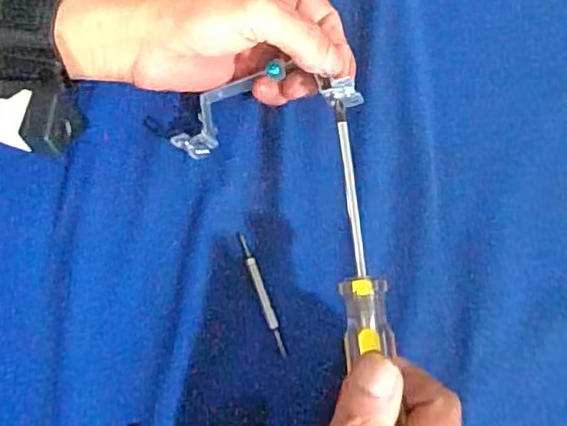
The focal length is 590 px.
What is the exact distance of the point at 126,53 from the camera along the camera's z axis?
29.6 centimetres

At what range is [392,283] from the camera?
40.0 cm

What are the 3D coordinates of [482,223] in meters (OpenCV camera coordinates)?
(0.128, 0.002, 0.398)

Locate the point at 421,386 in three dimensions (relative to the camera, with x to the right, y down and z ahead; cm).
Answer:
(6.1, 7.3, 29.0)

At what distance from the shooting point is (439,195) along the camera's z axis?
0.410m

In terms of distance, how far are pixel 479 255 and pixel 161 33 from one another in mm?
242

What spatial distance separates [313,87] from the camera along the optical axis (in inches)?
12.84

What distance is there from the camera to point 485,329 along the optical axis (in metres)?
0.379

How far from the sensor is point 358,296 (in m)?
0.290

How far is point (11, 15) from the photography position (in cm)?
28.4

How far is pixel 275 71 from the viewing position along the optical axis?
0.311m

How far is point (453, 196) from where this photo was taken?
16.05 inches

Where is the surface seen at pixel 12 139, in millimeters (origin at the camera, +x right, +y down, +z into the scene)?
(-140, -40, 297)
